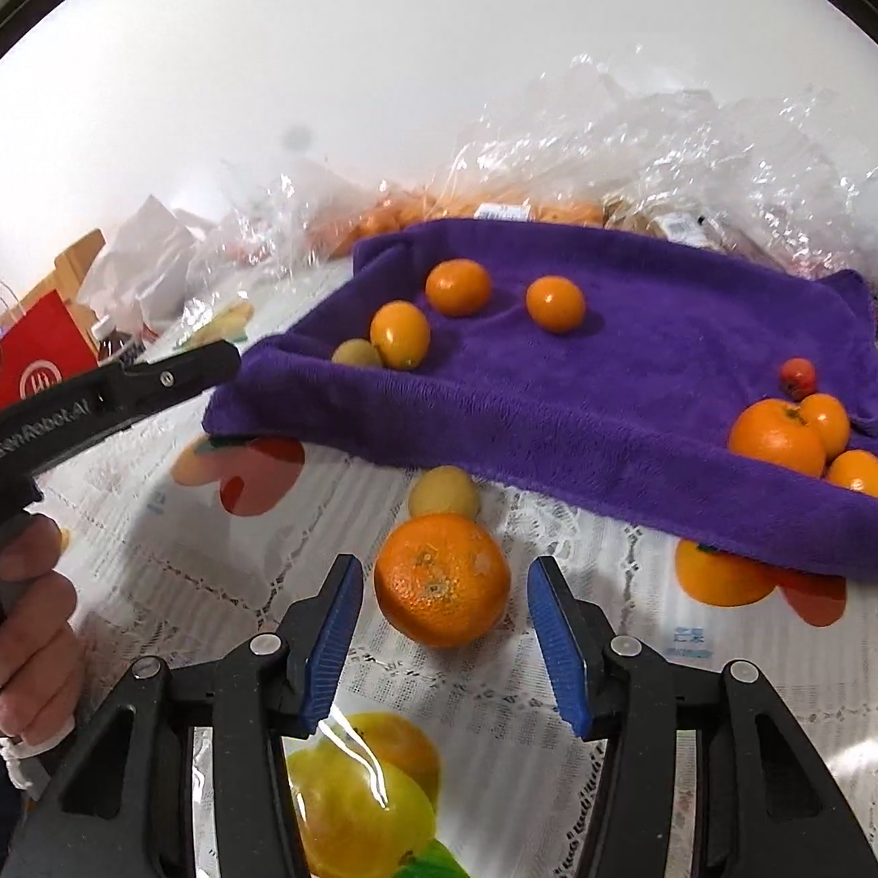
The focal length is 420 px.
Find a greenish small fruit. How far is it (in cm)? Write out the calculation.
Location: (355, 352)
Endpoints: (335, 349), (379, 355)
Span in pixels = sqrt((379 - 335)^2 + (355 - 349)^2) = 44 px
Actual span: about 2.2 cm
Distance from the camera = focal length * actual span / span in pixels = 420 * 2.2 / 44 = 21.0 cm
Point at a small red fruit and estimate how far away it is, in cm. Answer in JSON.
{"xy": [794, 385], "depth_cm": 15.7}
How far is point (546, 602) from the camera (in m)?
0.098
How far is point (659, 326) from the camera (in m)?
0.215
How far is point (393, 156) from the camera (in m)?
0.386
